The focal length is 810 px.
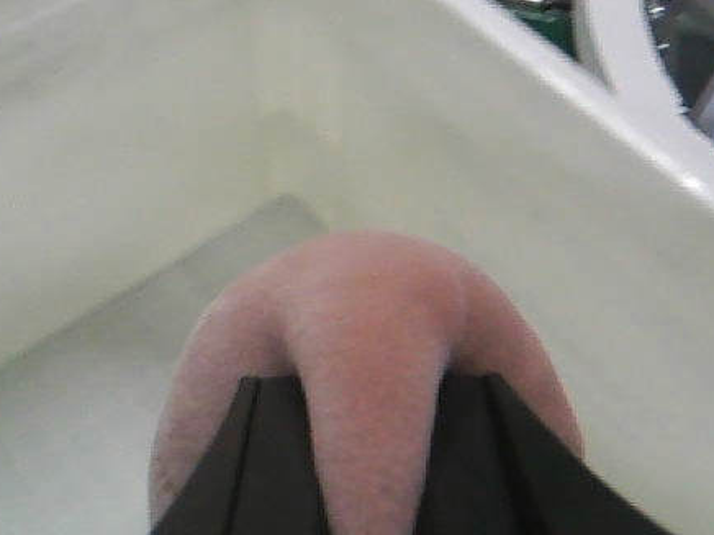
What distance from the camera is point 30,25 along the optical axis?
0.926 feet

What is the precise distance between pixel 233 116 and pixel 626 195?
0.216m

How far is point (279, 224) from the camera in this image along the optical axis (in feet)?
1.516

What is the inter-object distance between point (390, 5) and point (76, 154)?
0.149 metres

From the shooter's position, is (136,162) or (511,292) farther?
(136,162)

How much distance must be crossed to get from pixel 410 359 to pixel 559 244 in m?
0.195

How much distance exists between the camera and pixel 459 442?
0.312ft

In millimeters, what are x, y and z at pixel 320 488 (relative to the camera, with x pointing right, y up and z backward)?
(-4, -23, -88)

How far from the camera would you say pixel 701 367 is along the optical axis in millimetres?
253

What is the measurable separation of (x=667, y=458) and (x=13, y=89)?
26.8cm

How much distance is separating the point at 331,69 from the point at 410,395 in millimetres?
279

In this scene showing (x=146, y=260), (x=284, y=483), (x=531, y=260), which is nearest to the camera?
(x=284, y=483)

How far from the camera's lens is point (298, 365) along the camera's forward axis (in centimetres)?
10.4

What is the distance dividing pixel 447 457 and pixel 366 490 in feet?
0.036

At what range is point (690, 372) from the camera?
25.8cm

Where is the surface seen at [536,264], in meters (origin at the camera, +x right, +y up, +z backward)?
(0.068, 0.001, -0.309)

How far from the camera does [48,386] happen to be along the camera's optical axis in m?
0.423

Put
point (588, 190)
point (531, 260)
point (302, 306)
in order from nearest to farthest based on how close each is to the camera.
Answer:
1. point (302, 306)
2. point (588, 190)
3. point (531, 260)

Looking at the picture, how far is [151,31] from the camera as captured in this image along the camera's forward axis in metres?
0.320

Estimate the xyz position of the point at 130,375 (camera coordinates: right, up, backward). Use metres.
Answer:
(-0.117, -0.056, -0.427)

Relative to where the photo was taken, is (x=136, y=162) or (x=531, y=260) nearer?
(x=531, y=260)

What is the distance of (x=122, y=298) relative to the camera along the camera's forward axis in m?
0.446

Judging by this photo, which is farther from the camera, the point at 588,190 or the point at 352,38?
the point at 352,38
